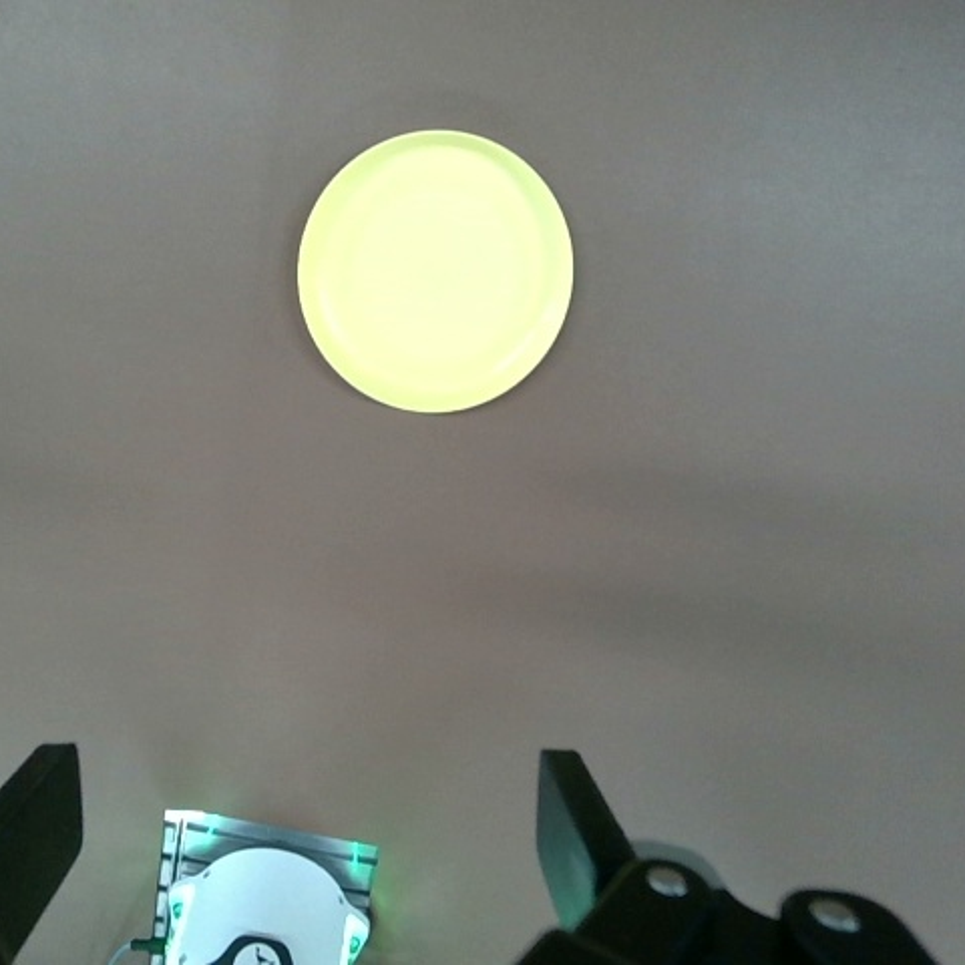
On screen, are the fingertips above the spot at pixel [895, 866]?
yes
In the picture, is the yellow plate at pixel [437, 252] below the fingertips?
no
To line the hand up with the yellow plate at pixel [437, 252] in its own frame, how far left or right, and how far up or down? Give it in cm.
right: 6.1 centimeters, up: 17.5 centimeters
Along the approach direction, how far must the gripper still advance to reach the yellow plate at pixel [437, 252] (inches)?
15.4 inches
